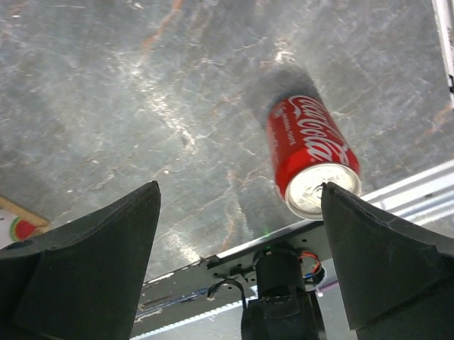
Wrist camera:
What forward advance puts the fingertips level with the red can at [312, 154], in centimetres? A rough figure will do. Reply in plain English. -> Projected onto the approach axis, the distance from the fingertips to the red can at [312, 154] comes to 5 cm.
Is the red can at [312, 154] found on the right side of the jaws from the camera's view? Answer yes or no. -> yes
